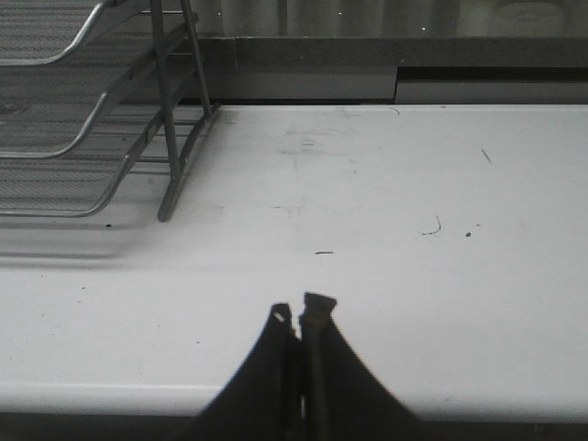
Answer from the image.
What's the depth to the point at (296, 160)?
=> 531 mm
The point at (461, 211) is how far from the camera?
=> 441 mm
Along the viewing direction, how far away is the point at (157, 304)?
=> 341 mm
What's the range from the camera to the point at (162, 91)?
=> 433 mm
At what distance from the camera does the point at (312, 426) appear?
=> 76 mm
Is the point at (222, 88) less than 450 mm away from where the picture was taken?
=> No
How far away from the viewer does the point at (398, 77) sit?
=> 650 mm
